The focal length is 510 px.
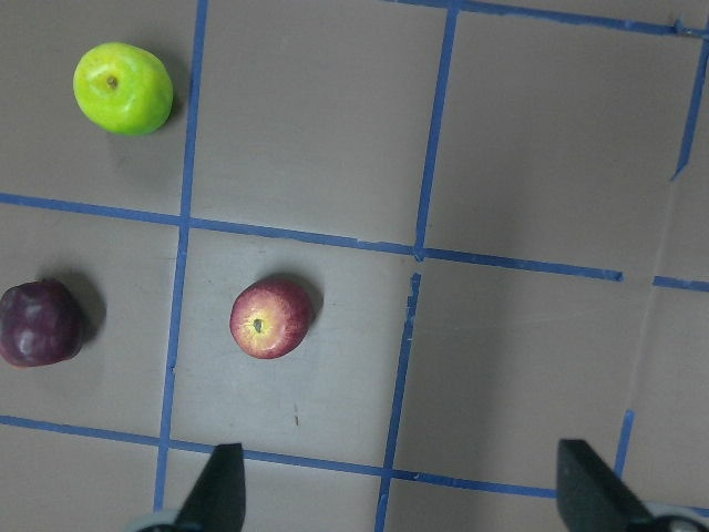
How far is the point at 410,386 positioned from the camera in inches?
21.06

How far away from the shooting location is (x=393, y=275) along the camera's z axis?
0.520 meters

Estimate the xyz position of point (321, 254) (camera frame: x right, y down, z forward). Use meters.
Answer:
(-0.036, -0.014, 0.520)

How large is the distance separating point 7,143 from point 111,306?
0.634ft

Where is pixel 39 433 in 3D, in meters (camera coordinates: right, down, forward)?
(-0.346, 0.180, 0.556)

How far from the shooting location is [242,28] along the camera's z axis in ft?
1.623

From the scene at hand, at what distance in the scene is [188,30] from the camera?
0.497 metres

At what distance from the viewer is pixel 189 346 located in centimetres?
53.8

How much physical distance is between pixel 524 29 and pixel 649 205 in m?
0.209

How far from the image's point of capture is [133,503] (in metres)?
0.562

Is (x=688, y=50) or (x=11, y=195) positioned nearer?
(x=688, y=50)

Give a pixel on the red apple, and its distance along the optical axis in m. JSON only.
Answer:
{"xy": [270, 319], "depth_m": 0.469}

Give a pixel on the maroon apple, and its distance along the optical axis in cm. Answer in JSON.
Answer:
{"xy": [39, 324], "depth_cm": 47.5}

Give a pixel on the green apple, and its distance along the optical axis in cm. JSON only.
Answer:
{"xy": [123, 87], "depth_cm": 44.2}

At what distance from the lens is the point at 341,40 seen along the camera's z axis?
1.616ft

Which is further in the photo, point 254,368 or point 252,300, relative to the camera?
point 254,368

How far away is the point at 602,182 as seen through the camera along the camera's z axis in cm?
50.1

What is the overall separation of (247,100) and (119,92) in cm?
11.6

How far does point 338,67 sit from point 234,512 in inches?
17.48

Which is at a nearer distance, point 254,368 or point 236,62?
point 236,62
